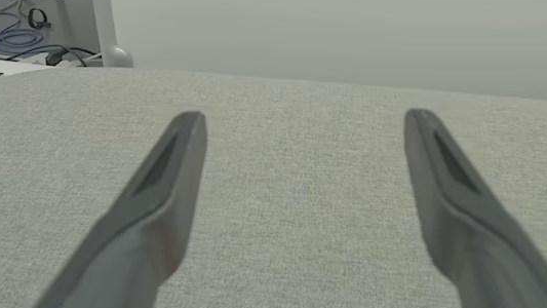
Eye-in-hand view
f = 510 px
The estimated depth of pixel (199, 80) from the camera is 48.5cm.
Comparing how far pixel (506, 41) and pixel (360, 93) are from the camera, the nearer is pixel (360, 93).
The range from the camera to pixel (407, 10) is 64.6cm.
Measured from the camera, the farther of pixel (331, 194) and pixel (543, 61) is pixel (543, 61).
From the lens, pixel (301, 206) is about 33.7cm away.
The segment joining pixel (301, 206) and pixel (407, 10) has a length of 41.5cm.
